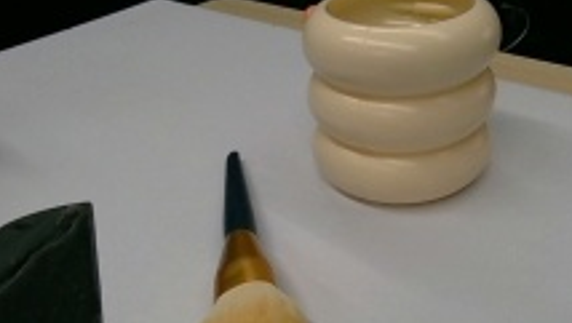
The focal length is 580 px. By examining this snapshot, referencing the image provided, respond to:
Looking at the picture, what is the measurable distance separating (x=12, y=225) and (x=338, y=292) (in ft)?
0.641

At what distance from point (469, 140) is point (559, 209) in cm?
5.8

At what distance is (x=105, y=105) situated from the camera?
1.522 feet

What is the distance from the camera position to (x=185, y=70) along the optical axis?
0.506 m

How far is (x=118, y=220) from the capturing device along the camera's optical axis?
0.330m

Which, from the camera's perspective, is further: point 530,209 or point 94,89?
point 94,89

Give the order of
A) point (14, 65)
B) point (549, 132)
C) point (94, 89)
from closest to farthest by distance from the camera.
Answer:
point (549, 132) < point (94, 89) < point (14, 65)

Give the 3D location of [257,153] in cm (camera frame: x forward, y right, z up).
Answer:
(37.3, -1.7, 0.5)

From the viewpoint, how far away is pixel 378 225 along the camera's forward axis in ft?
0.969

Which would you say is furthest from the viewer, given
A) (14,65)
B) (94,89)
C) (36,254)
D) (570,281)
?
(14,65)

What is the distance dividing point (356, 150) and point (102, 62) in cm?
33.4

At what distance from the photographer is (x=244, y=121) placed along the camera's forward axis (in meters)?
0.414

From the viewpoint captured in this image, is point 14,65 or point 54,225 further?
point 14,65

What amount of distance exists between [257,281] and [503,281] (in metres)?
0.109

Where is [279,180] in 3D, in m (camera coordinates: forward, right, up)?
(0.344, -0.003, -0.011)

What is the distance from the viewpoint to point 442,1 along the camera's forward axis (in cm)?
32.8

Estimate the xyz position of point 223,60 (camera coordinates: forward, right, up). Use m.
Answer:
(0.520, -0.055, 0.089)

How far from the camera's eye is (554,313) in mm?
232

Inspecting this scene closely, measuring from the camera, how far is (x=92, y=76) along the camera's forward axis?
20.57 inches

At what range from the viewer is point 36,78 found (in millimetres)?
534

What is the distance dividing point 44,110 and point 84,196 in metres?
0.148

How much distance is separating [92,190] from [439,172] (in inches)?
8.15

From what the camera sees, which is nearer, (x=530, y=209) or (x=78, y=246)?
(x=78, y=246)
